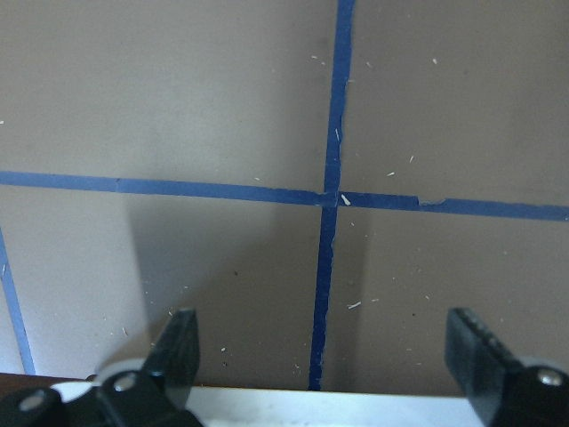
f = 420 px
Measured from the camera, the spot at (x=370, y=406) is 24.7 cm away.
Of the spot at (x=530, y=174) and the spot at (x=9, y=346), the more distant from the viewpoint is the spot at (x=9, y=346).
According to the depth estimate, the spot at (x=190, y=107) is 25.4 cm from the camera.
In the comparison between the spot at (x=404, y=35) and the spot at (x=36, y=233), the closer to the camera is the spot at (x=404, y=35).
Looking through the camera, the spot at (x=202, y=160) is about 26.5 cm away.
